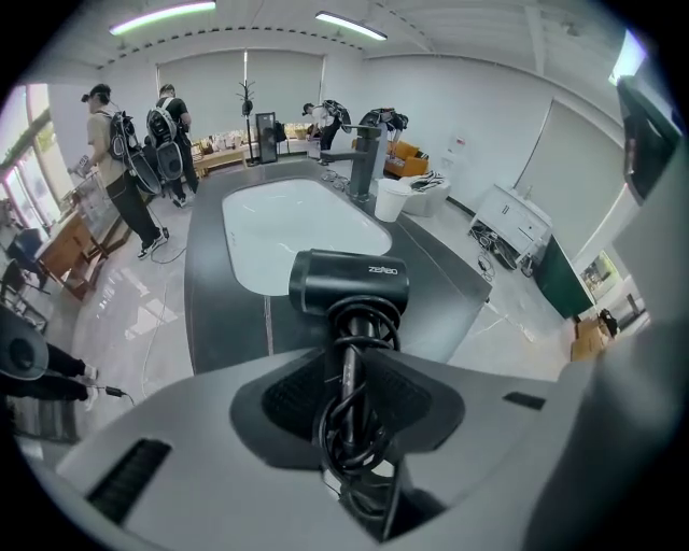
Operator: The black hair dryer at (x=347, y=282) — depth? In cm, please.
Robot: ~15.0 cm.
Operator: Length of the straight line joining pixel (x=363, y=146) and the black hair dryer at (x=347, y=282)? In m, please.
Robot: ~0.342 m.
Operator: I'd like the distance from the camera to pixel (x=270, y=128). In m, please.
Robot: ~2.400 m.
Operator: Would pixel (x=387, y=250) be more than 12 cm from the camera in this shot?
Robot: Yes.
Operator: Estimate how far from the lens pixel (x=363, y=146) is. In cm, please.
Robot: ~31.6 cm.
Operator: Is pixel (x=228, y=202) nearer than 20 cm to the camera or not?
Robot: No.
